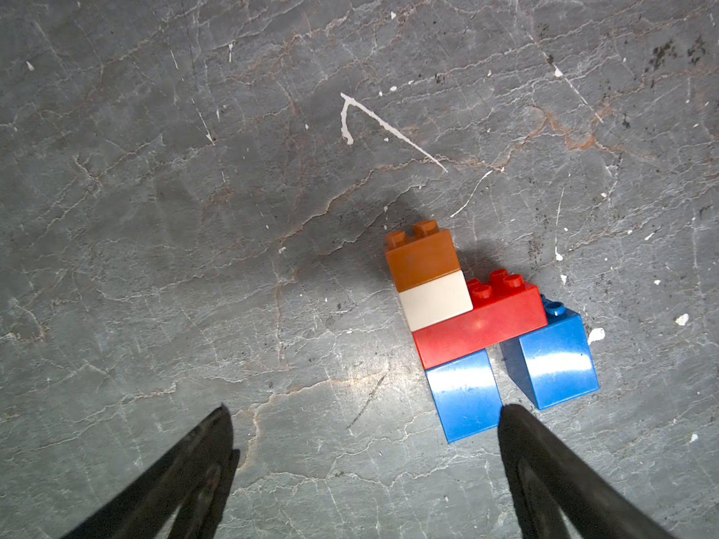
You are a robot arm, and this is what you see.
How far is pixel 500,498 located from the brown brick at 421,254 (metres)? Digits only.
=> 0.160
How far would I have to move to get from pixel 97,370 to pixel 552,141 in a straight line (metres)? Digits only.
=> 0.285
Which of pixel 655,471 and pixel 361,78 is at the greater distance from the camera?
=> pixel 655,471
